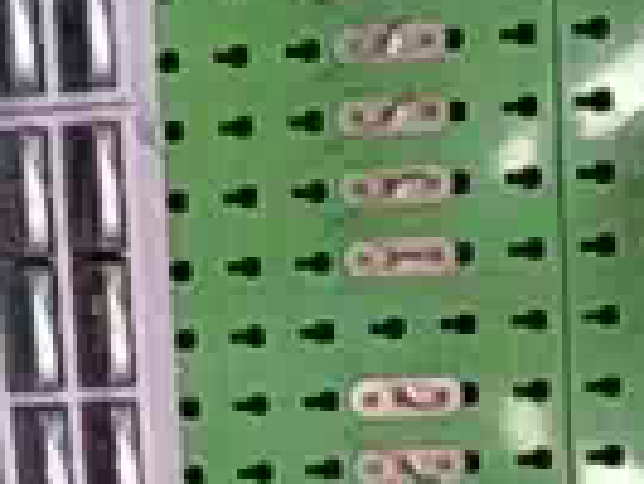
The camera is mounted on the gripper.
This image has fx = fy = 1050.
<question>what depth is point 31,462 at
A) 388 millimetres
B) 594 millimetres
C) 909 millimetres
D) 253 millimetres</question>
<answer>B</answer>
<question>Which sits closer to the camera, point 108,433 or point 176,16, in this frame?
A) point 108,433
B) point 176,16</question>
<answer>A</answer>
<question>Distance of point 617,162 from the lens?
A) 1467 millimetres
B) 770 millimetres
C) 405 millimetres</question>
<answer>B</answer>
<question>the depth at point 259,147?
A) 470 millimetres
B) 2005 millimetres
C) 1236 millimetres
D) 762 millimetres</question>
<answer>D</answer>
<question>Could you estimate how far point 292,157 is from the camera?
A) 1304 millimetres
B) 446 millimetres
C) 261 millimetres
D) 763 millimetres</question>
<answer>D</answer>
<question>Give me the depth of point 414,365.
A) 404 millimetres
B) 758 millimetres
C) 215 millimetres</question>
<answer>B</answer>
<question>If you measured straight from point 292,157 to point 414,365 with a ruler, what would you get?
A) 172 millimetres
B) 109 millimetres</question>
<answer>A</answer>
